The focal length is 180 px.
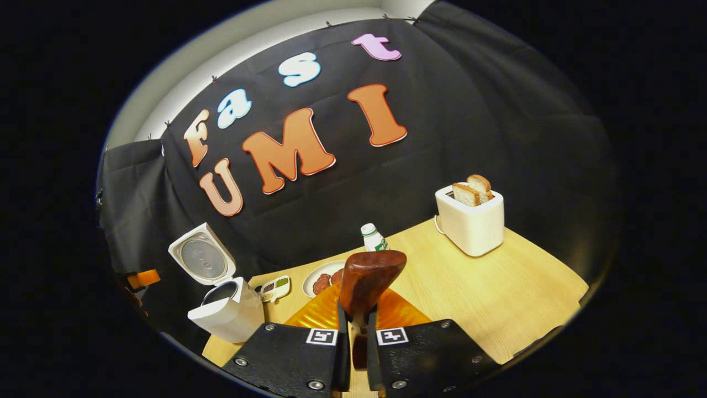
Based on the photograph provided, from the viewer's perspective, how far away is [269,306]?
1.630 feet

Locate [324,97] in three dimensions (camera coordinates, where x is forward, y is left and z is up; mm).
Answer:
(590, 124, 484)

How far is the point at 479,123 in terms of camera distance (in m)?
0.560

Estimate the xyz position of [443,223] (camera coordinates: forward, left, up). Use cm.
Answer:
(50.9, -27.8, -7.3)

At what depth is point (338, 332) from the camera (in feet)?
0.215

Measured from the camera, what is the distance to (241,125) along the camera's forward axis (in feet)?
2.039

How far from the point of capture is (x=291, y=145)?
0.650m

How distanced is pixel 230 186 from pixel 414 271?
34.24 inches

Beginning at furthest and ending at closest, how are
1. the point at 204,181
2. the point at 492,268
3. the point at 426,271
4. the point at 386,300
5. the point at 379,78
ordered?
the point at 204,181 → the point at 379,78 → the point at 426,271 → the point at 492,268 → the point at 386,300

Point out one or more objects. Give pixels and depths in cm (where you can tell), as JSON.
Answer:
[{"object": "cooker", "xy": [227, 312]}, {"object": "wooden spoon", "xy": [367, 281], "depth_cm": 7.9}, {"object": "toaster", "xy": [471, 219], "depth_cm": 30.9}]

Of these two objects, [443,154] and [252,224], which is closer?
[443,154]

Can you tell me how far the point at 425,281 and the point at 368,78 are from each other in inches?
32.81

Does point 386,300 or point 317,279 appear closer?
point 386,300

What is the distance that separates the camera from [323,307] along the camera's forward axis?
94 mm

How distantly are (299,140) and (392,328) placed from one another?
28.28 inches

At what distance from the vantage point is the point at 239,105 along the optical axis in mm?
589

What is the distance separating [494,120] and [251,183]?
117.0 cm

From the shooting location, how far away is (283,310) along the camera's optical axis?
0.455 metres
